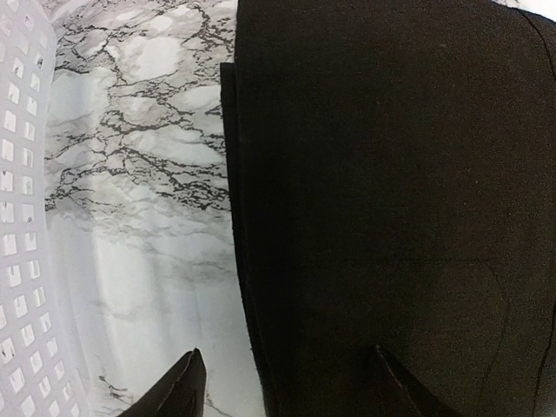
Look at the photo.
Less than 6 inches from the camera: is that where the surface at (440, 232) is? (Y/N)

Y.

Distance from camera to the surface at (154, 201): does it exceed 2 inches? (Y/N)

Y.

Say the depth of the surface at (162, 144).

4.1 inches.

